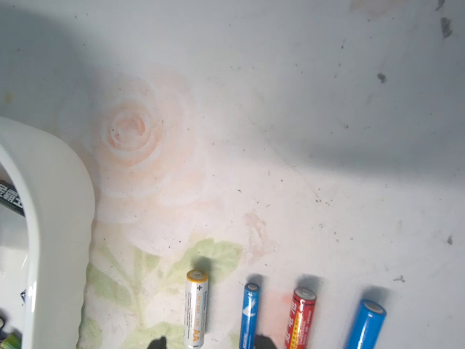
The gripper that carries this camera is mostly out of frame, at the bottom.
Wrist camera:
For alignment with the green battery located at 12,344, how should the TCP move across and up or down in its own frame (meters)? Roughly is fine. To center the green battery located at 12,344 on the tool axis, the gripper moves 0.15 m to the left and 0.11 m down.
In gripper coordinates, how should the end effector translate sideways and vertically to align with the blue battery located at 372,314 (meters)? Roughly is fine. To line the gripper up with the blue battery located at 372,314 in its own frame, it should move 0.10 m to the right and 0.04 m down.
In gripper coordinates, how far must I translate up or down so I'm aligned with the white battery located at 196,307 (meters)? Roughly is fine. The TCP, moving up or down in gripper coordinates to center on the white battery located at 196,307, needs to go 0.05 m down.
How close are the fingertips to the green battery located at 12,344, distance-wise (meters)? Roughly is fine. The fingertips are 0.21 m from the green battery located at 12,344.
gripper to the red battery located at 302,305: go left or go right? Right, as far as I can tell.
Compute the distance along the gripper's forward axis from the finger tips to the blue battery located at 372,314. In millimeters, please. The blue battery located at 372,314 is 48 mm ahead.
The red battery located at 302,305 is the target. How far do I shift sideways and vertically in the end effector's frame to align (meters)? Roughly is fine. The in-plane displacement from the gripper axis to the red battery located at 302,305 amounts to 0.06 m to the right and 0.04 m down.
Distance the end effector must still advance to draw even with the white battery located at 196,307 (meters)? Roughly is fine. Still 0.06 m.
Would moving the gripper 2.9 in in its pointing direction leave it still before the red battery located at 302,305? No
